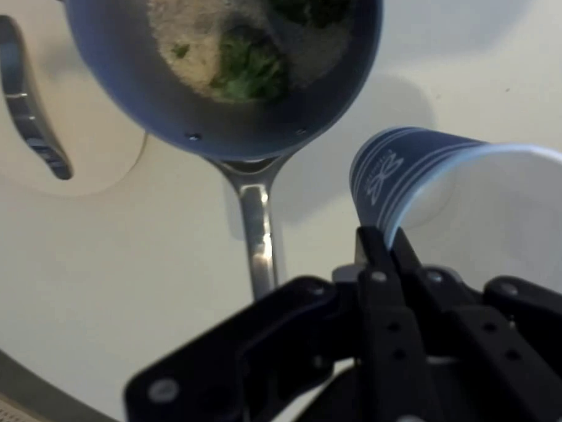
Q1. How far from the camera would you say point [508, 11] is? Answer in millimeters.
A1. 368

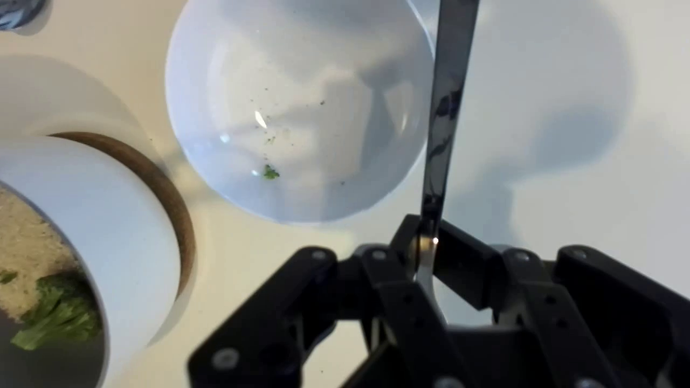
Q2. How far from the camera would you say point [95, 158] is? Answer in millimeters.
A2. 289

